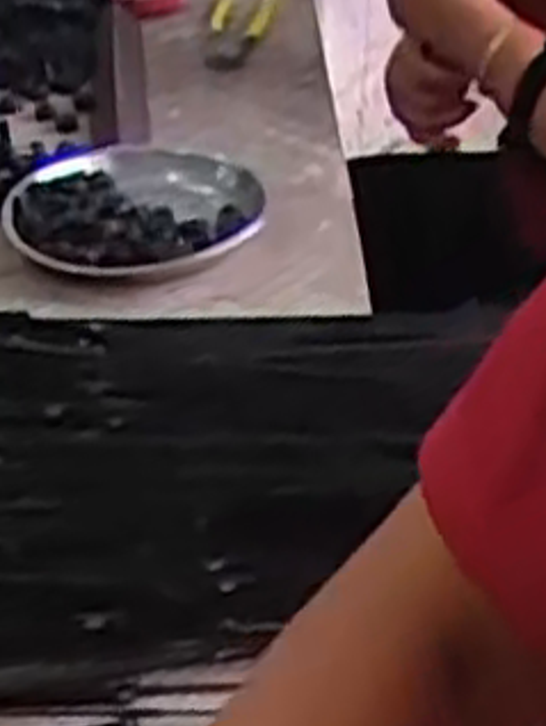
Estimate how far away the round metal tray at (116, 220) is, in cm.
111.8
